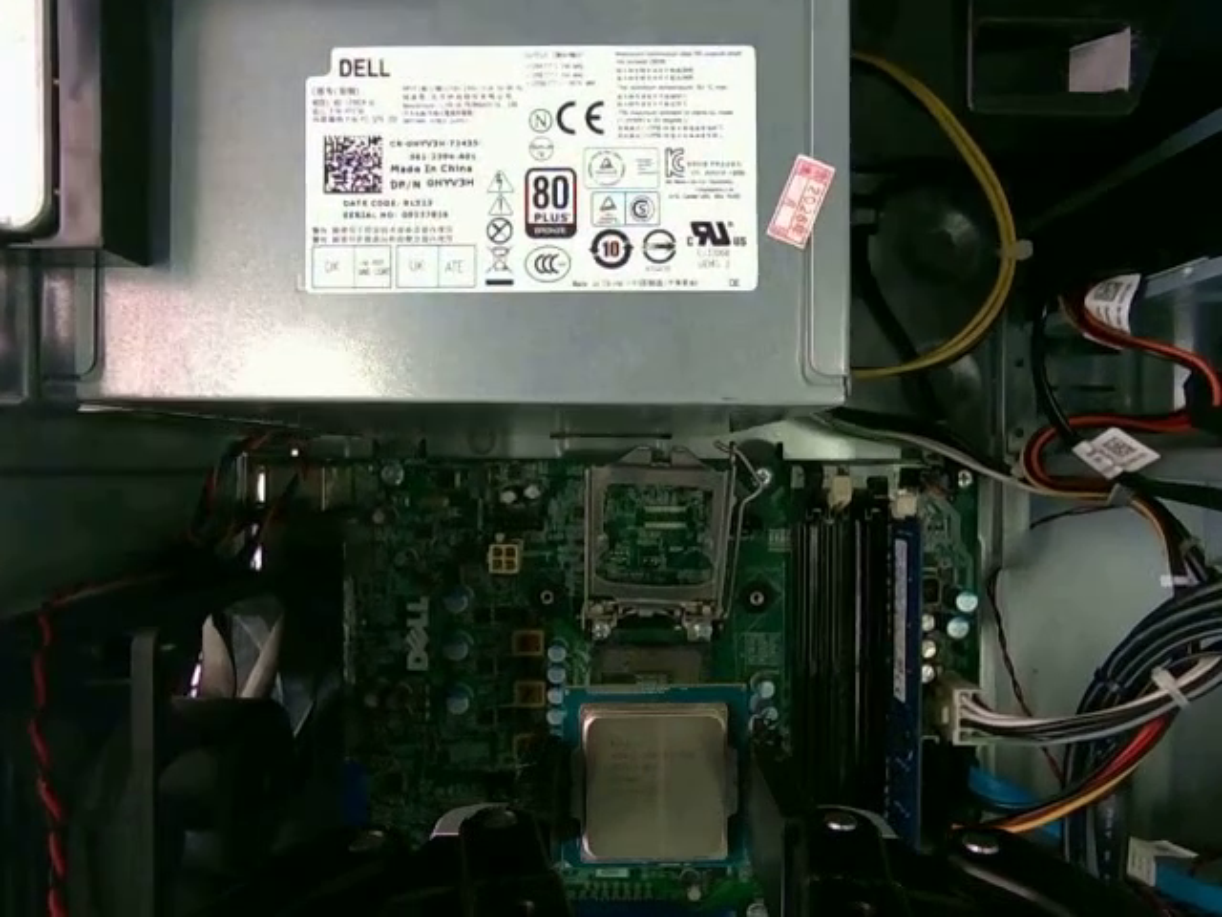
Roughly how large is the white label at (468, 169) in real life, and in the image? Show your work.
Real size ≈ 7.7 cm
Edge pixels: (308, 169), (755, 169)
Size in the image = 755 - 308 = 447 px
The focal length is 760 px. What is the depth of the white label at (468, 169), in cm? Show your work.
Distance from the camera = focal length * real size / size in the image = 760 * 7.7 / 447 = 13.1 cm
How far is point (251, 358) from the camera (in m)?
0.129
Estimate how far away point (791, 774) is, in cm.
13.1
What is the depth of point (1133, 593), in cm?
28.4
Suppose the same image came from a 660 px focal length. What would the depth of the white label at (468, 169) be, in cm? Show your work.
Distance from the camera = focal length * real size / size in the image = 660 * 7.7 / 447 = 11.4 cm
